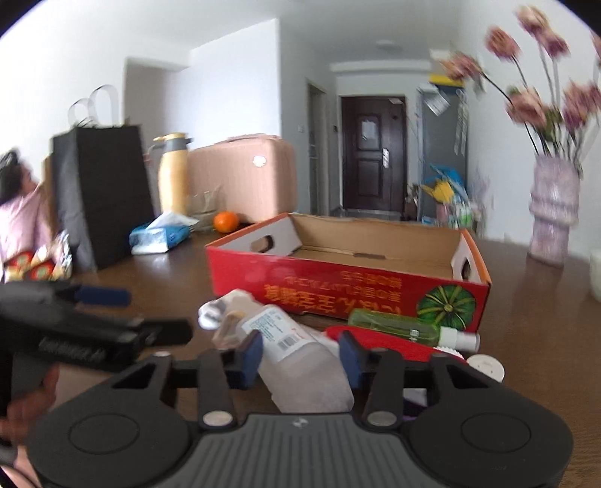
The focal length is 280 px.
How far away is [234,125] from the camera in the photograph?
9.325 feet

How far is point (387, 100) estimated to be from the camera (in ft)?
13.03

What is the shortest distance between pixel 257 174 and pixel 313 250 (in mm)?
289

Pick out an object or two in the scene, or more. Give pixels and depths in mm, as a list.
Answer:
- translucent plastic bottle (296, 351): 147 mm
- open red cardboard box (338, 277): 276 mm
- green spray bottle (397, 324): 241 mm

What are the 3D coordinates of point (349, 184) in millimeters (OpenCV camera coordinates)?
(842, -1553, 4799)

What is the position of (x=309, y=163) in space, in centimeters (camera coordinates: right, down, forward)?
(9.3, -146.4, 363.4)

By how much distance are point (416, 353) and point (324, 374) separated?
0.08m

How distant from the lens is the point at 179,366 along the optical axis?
0.08m

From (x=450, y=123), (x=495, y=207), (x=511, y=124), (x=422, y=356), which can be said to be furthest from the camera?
(x=450, y=123)

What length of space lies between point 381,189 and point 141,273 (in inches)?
185.53

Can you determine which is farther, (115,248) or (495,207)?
(495,207)

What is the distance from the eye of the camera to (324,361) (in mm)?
143

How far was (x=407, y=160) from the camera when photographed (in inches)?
167.16

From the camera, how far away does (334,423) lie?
54 mm

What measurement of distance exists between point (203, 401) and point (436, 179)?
2.97 metres

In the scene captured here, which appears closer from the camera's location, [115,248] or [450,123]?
[115,248]

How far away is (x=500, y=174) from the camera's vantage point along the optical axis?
4.569 feet

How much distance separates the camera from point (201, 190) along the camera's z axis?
2.445 ft
